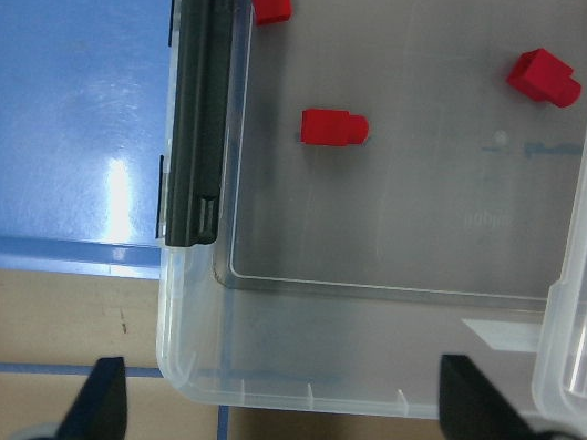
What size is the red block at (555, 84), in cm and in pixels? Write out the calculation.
Physical size ≈ 6.4 cm
Edges: (518, 61), (577, 99)
Apparent size = sqrt((577 - 518)^2 + (99 - 61)^2) = 70 px
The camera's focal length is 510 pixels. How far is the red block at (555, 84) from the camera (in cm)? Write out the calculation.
Distance = focal length * physical size / apparent size = 510 * 6.4 / 70 = 46.6 cm
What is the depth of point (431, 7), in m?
0.478
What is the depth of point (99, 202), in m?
0.490
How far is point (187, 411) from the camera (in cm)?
50.9
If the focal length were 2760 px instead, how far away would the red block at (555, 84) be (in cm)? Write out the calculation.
Distance = focal length * physical size / apparent size = 2760 * 6.4 / 70 = 252.3 cm
